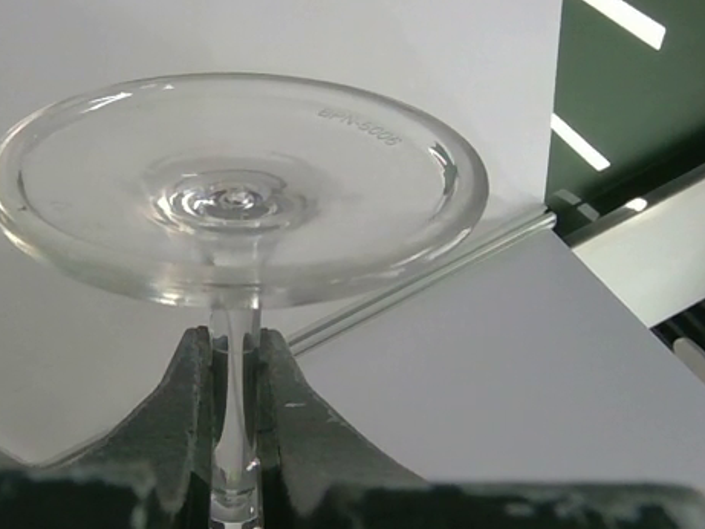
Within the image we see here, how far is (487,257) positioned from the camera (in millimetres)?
1152

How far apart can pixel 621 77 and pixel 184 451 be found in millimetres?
1632

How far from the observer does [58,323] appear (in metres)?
0.810

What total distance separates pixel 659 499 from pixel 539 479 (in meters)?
0.974

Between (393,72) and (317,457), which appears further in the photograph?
(393,72)

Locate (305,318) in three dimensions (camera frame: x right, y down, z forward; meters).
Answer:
(-0.081, 0.088, 1.077)

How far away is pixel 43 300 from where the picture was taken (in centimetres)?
77.0

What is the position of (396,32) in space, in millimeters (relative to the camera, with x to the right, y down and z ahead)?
(48, -269, 782)

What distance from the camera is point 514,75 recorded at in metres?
0.949

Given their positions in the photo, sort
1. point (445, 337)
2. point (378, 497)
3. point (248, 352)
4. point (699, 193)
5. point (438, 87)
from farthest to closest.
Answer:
1. point (699, 193)
2. point (445, 337)
3. point (438, 87)
4. point (248, 352)
5. point (378, 497)

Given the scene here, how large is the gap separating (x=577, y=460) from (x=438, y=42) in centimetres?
58.6

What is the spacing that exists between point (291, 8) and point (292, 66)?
6.9 centimetres

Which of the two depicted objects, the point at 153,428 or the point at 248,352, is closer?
the point at 153,428

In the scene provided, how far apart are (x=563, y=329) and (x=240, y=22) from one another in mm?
680

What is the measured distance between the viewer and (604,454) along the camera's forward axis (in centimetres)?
95.0

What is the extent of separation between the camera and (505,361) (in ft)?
3.423

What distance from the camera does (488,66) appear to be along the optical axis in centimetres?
90.6

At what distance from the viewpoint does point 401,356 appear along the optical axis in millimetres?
1068

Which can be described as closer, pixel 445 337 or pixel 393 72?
pixel 393 72

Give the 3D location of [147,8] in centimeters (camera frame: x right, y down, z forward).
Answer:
(-19.3, -24.1, 59.7)

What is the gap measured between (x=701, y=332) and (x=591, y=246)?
6.326 feet

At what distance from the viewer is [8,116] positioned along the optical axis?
59.2 centimetres

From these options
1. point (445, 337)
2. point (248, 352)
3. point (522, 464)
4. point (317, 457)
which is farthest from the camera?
point (445, 337)
